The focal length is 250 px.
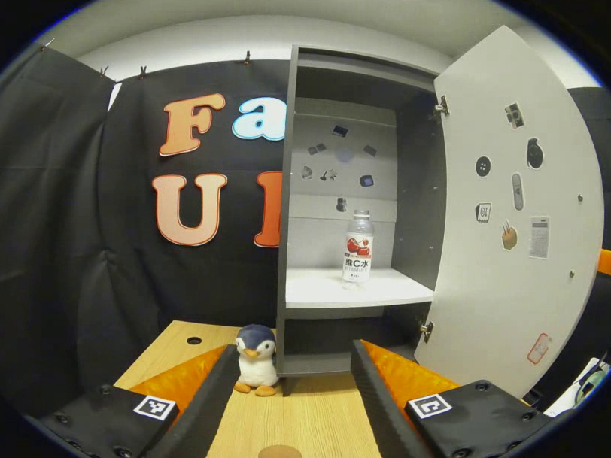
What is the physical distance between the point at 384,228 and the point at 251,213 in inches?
18.82

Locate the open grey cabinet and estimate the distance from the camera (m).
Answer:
(284, 213), 0.421 m

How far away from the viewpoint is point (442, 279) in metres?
0.464

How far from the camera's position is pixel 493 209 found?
33.1 cm

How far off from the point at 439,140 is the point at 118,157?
1179mm

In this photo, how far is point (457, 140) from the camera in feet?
1.374

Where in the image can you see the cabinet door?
(516, 220)

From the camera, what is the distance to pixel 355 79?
1.629 ft

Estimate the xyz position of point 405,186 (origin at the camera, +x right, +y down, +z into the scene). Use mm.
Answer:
(309, -151, 684)

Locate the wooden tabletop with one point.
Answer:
(309,423)

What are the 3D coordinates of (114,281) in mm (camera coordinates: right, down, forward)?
(-808, 247, 763)

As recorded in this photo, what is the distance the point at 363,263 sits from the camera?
529 millimetres

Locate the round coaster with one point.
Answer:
(280, 457)

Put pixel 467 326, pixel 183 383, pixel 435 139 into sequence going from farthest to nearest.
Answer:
pixel 435 139, pixel 467 326, pixel 183 383

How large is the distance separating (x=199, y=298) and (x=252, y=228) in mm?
412

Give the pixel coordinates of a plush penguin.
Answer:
(256, 348)

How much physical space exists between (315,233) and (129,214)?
79.2 centimetres

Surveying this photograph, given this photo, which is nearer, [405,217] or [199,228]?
[405,217]

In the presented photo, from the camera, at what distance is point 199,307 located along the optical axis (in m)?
0.896

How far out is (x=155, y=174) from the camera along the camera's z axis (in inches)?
32.74

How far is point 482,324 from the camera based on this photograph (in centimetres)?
31.6

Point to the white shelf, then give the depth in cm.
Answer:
[354,292], 50.7 cm

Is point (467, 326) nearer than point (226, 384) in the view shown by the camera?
No
